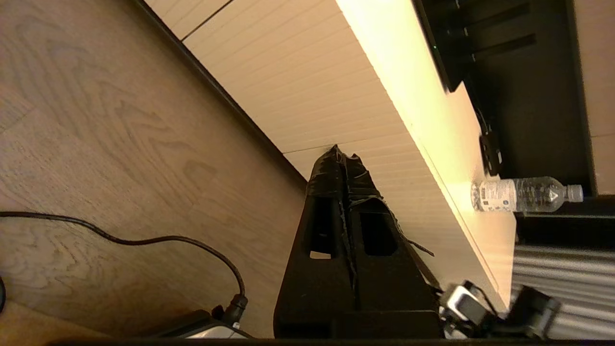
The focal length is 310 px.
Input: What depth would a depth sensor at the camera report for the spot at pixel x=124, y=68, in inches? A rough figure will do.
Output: 24 inches.
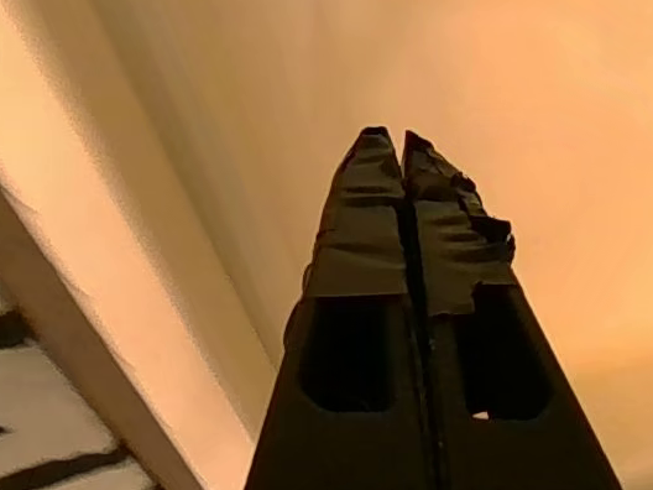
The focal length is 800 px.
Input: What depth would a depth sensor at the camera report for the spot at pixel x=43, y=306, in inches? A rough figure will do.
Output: 26 inches.
